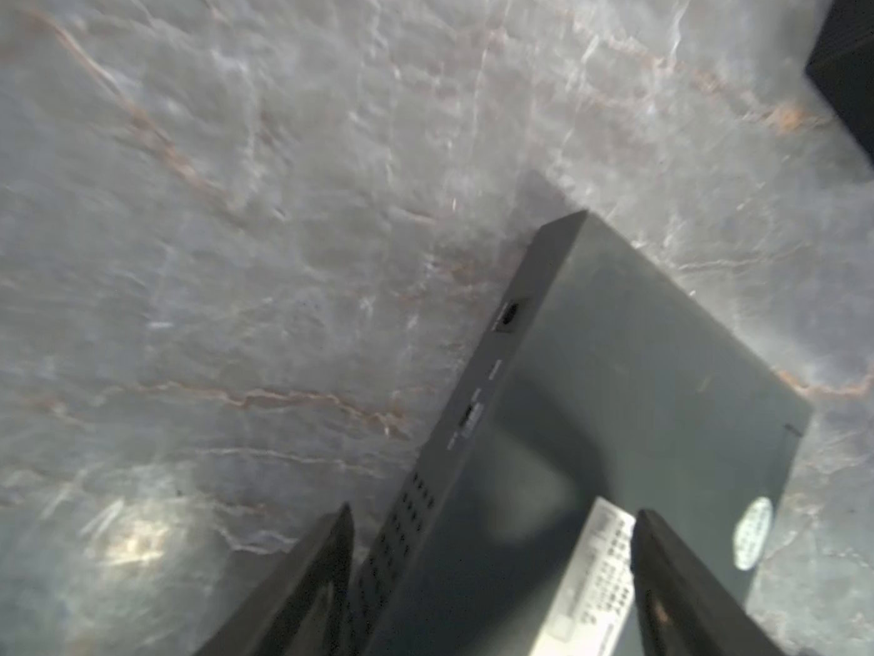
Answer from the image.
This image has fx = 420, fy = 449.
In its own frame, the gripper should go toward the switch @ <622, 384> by 1.4 inches to the right and 0.9 inches up.
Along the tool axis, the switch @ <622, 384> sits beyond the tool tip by 0.9 inches.
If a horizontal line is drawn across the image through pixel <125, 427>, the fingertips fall below it.
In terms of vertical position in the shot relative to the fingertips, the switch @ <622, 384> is further up.
